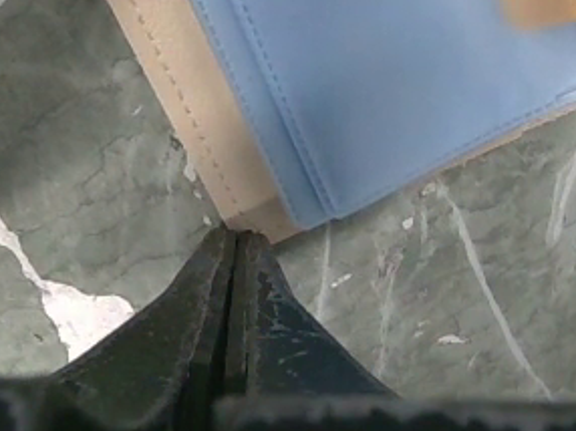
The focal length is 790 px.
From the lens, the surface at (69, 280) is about 15 centimetres away.
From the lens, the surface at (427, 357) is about 18 centimetres away.
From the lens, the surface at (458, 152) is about 14 centimetres away.
